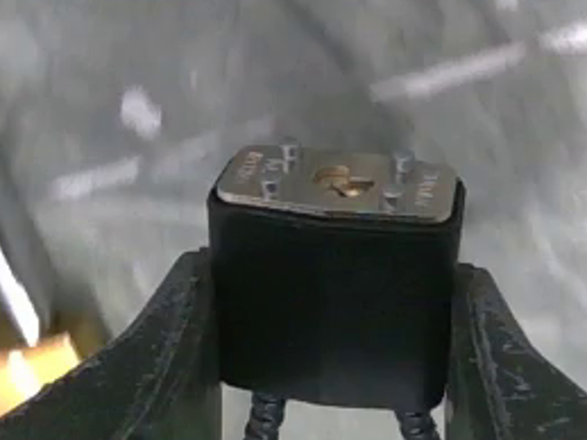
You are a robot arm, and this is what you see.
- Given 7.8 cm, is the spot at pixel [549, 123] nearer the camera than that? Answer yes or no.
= No.
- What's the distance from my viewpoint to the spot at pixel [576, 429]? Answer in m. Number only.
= 0.084
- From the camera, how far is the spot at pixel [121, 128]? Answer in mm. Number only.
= 162
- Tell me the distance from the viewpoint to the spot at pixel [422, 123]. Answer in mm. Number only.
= 153
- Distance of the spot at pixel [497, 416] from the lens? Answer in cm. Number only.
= 8.9
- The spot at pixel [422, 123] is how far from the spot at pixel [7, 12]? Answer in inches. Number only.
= 2.6
